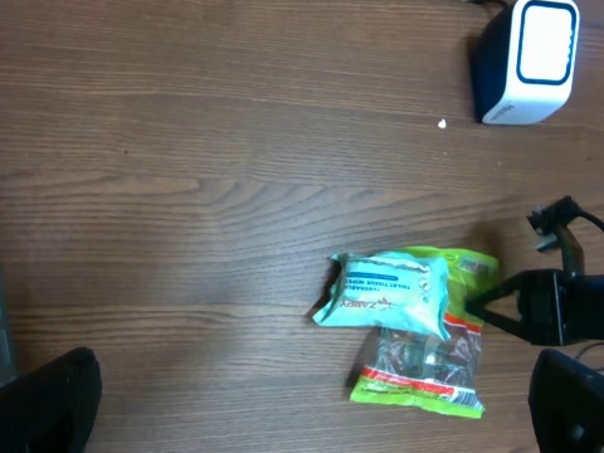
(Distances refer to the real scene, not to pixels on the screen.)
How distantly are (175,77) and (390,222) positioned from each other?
10.74 inches

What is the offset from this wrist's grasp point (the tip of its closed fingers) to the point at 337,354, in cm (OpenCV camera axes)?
(3.6, 9.6, 31.9)

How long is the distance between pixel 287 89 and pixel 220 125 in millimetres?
84

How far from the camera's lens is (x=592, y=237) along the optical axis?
506mm

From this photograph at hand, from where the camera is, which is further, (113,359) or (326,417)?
(326,417)

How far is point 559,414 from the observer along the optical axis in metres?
0.080

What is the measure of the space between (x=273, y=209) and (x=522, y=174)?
0.314 meters

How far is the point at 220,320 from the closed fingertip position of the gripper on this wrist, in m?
0.315

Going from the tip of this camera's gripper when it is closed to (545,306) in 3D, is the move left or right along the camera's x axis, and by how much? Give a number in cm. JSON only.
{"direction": "right", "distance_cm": 21.2}

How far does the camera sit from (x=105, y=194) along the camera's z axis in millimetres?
389

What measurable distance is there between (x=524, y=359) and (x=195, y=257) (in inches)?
15.03

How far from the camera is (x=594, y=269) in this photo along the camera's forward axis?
0.500 m

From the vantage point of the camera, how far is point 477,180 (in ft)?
1.578

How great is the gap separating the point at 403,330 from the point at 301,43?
13.00 inches

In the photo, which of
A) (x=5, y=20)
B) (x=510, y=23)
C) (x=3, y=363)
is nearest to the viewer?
(x=3, y=363)

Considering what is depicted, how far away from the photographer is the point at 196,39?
0.432 metres

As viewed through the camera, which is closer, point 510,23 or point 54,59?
point 54,59

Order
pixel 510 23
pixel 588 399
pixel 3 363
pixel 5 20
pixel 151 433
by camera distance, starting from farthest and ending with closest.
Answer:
pixel 510 23 → pixel 5 20 → pixel 151 433 → pixel 3 363 → pixel 588 399

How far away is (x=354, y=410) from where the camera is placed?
41.0cm

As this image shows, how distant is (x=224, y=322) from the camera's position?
395 mm

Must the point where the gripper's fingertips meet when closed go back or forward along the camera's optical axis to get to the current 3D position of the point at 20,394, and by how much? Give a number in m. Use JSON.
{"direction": "back", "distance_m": 0.024}

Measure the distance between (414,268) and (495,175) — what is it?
7.30 inches

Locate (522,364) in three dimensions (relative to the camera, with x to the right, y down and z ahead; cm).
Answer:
(25.2, 15.7, 45.8)

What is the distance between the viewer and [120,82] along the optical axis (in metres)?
0.408

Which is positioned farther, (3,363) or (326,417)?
(326,417)

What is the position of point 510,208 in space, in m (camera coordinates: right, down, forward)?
(0.251, -0.022, 0.486)

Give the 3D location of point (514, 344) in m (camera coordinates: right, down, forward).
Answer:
(0.243, 0.135, 0.460)
